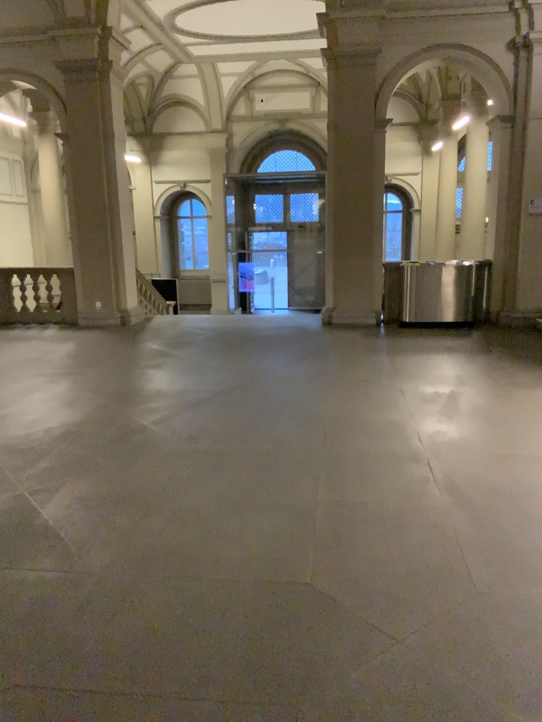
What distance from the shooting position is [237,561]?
290cm

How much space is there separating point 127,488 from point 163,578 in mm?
1080

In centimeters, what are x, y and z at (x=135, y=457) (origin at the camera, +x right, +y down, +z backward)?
(-95, 73, -426)

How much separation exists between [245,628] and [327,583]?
47 cm

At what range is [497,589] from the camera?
2629mm

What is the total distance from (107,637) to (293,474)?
179 centimetres

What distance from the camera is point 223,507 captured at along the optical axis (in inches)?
137

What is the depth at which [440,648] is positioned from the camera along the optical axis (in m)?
2.27

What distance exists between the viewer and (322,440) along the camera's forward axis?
4.56 meters

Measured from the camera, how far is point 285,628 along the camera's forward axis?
240 centimetres

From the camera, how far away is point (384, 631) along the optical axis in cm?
237

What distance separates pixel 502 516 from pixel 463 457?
90 centimetres

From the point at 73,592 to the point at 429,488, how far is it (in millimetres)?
2107

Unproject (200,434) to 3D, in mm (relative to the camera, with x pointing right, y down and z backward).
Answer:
(-544, 638, -4727)

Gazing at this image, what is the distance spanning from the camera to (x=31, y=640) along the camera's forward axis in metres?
2.36

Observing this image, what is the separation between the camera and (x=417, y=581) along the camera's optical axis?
2699mm

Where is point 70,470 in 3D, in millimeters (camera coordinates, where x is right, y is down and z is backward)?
(-1329, 787, -4020)
